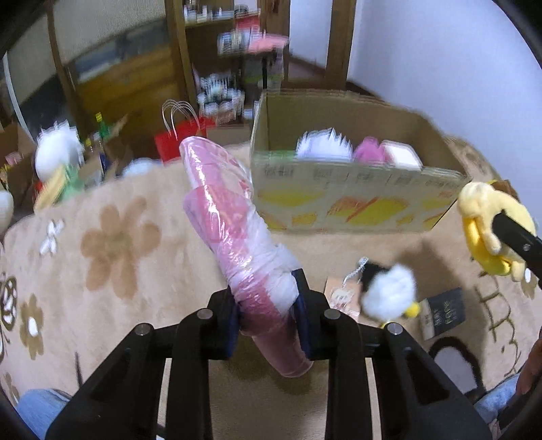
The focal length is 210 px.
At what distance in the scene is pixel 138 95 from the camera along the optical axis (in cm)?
88.3

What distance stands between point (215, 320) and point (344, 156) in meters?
0.23

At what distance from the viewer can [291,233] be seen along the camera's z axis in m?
0.25

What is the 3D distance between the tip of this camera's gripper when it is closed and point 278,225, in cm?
11.1

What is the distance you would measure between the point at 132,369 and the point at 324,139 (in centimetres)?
26.6

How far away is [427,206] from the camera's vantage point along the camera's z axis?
0.619 feet

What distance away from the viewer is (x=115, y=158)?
0.73 meters

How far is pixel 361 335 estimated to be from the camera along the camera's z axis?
6.5cm

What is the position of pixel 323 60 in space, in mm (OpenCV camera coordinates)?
(535, -1553, 1528)

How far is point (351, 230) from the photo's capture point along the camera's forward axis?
0.780ft

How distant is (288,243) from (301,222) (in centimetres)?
3.1

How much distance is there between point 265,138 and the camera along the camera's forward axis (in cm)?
25.5

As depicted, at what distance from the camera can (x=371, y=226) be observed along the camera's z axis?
22.9 cm

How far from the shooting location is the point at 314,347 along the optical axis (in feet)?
0.20

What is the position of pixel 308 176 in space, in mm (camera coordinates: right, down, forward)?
(33, -37, 168)

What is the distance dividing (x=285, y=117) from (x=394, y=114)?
0.532 feet

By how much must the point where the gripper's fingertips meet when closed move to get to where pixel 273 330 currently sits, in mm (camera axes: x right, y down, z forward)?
(2, 12, -49)

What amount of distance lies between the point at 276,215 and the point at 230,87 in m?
1.14

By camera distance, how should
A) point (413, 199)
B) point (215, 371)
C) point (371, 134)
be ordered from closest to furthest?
point (215, 371), point (413, 199), point (371, 134)

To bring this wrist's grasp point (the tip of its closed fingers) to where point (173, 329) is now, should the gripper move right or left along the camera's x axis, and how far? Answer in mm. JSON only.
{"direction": "left", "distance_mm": 36}

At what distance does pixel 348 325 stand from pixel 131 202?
0.33 meters

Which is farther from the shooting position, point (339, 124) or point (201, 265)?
point (339, 124)

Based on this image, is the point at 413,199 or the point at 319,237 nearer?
the point at 413,199

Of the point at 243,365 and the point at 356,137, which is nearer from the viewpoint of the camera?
the point at 243,365

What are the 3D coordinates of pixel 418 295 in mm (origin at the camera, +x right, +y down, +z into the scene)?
(179, 88, 190)

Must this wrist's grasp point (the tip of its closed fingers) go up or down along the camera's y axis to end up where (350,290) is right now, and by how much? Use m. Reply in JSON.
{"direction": "down", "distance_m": 0.039}

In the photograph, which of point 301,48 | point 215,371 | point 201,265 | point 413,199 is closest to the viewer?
point 215,371
